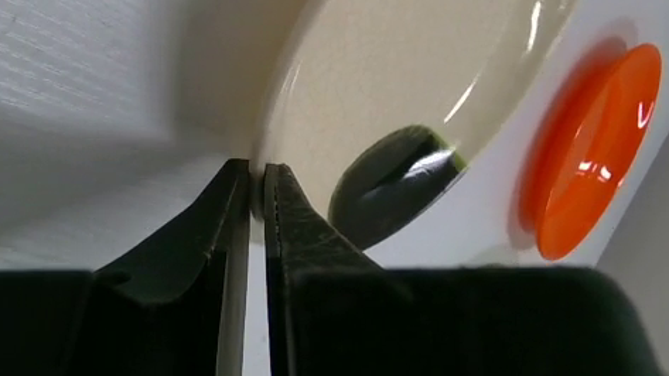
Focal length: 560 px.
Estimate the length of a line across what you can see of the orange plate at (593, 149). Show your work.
Physical size ≈ 12.9 cm
Edges: (536, 244), (634, 47)
Apparent size = √((634 - 536)² + (244 - 47)²) = 220 px
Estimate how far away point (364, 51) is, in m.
0.165
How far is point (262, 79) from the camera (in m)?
0.155
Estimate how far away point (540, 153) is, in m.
0.321
